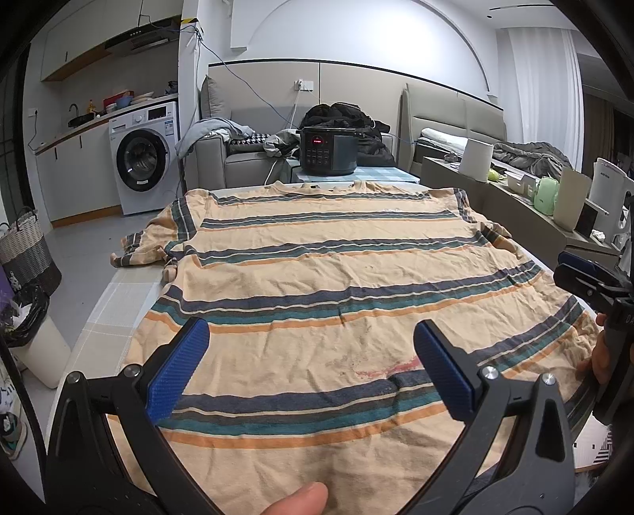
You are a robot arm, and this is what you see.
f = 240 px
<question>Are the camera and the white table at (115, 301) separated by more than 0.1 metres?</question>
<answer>Yes.</answer>
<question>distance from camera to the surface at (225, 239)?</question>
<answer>0.39 metres.</answer>
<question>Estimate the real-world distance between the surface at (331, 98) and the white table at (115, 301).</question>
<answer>2.61 metres.</answer>
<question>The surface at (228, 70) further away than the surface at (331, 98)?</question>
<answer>No.</answer>
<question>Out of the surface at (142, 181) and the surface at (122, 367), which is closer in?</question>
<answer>The surface at (122, 367).</answer>
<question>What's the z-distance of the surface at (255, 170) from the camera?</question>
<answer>1.66 metres.</answer>
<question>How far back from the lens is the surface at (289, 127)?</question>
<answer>2.20 metres.</answer>
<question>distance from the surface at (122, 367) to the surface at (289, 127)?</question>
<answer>2.42 metres.</answer>
